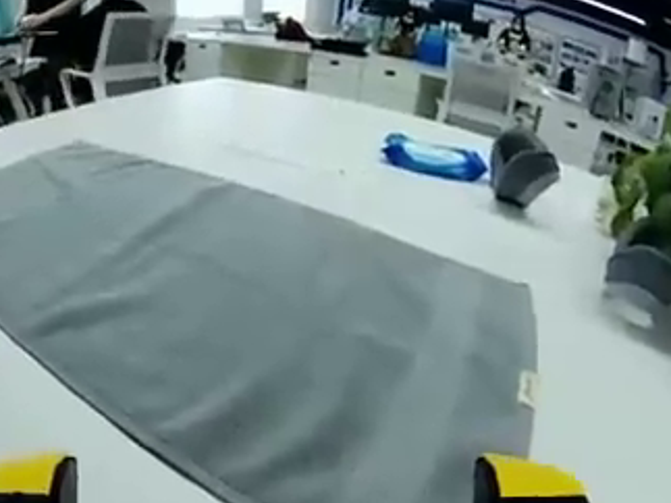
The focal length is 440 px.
If I'm looking through this camera, how far away is the grey towel at (239, 333)?
Options: 30.9 centimetres | 47.1 centimetres | 71.8 centimetres
30.9 centimetres
What depth does the camera see the surface at (570, 11) at?
Options: 130.6 centimetres | 530.1 centimetres | 263.1 centimetres | 64.8 centimetres
530.1 centimetres
Work out how far the surface at (92, 61) is from the camera's viewpoint.
Options: 66.3 centimetres | 193.7 centimetres | 331.1 centimetres | 113.4 centimetres
193.7 centimetres
What is the distance between the camera and the surface at (196, 86)?
Options: 114.5 centimetres | 189.0 centimetres
114.5 centimetres
Could you check which is nearer to the camera, the surface at (15, 38) or the surface at (194, 395)?
Options: the surface at (194, 395) | the surface at (15, 38)
the surface at (194, 395)
Tell me the distance between the camera and the surface at (445, 335).
Options: 74.3 centimetres | 34.8 centimetres
34.8 centimetres
